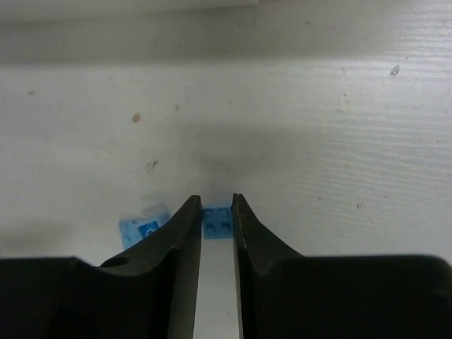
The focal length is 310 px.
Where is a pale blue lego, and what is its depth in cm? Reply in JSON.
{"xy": [217, 216], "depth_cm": 15.6}
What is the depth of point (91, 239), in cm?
19.0
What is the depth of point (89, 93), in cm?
17.3
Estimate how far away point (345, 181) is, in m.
0.15
